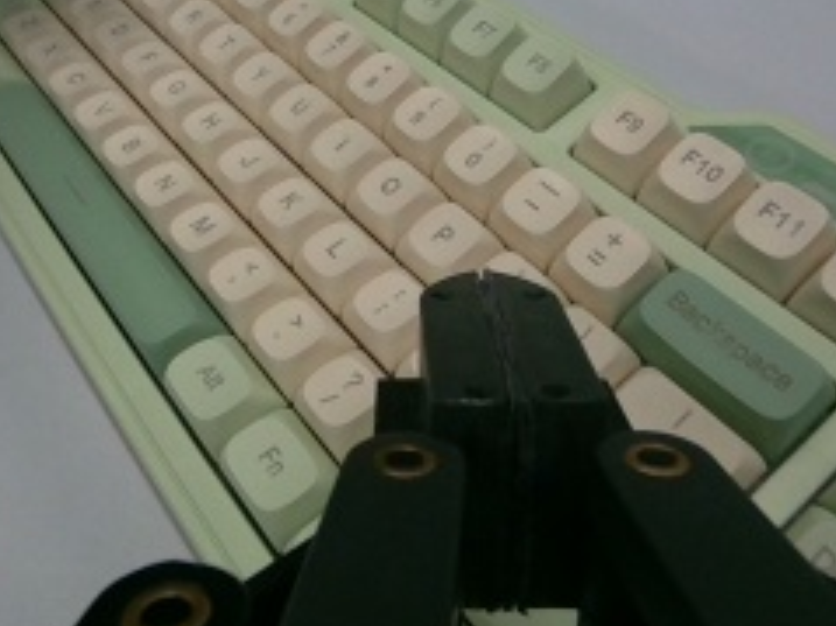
### Please report the distance between the lens and the Backspace key. A rough figure will do.
0.13 meters or so.

### Determine the length of the Backspace key. A rough figure will do.
That's around 0.04 meters.

### Could a parallel gripper set to 0.03 meters close around the Backspace key? True or false?
true

